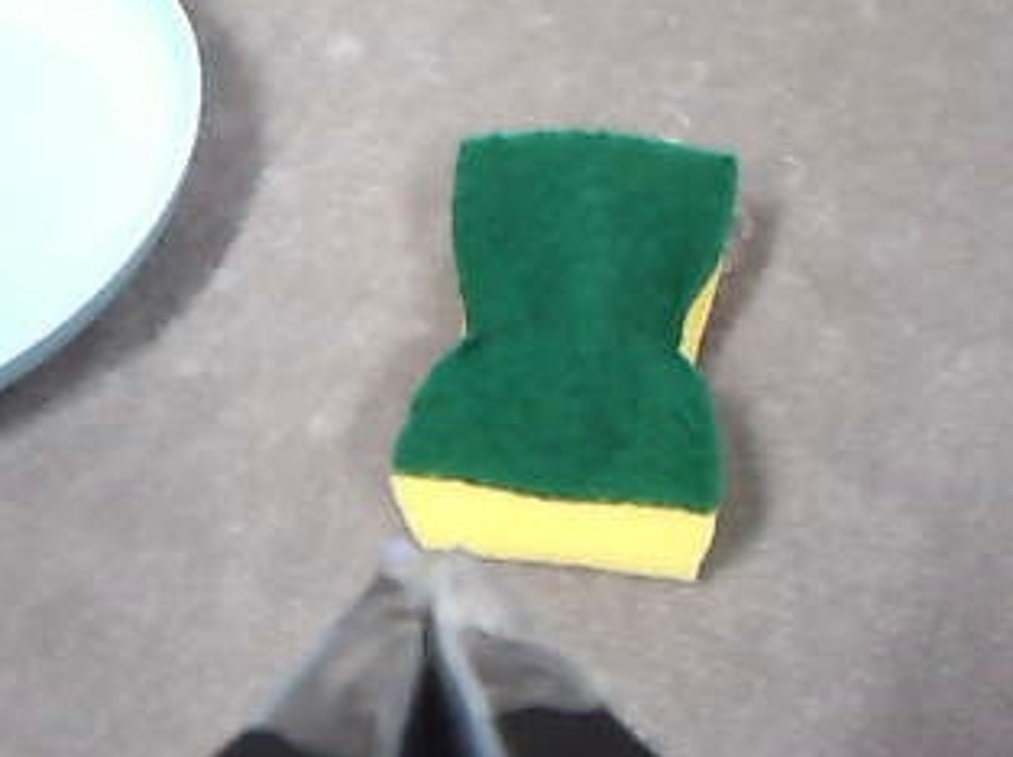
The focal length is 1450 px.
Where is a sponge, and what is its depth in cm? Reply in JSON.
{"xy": [558, 441], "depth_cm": 29.5}
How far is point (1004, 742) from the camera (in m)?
0.285
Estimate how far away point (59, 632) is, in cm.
31.7
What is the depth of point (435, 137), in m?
0.399
